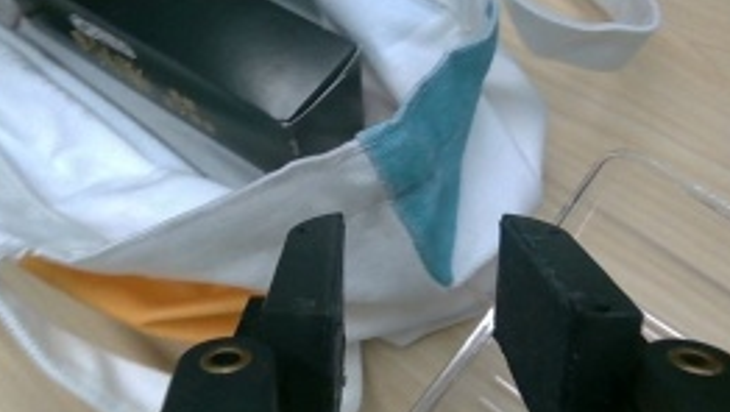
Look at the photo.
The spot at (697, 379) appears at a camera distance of 7 centimetres.
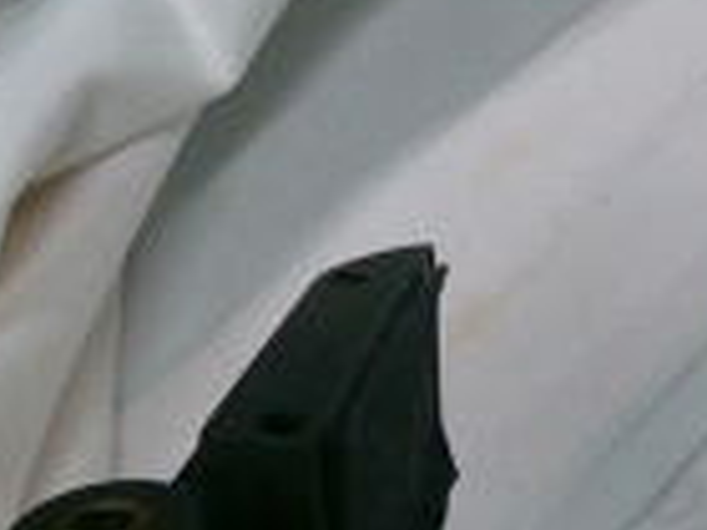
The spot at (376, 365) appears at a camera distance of 9 centimetres.
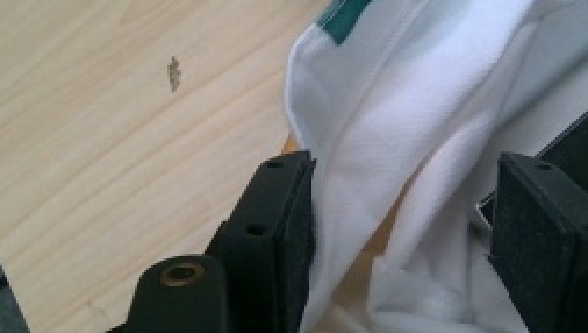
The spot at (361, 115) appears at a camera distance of 15 centimetres.
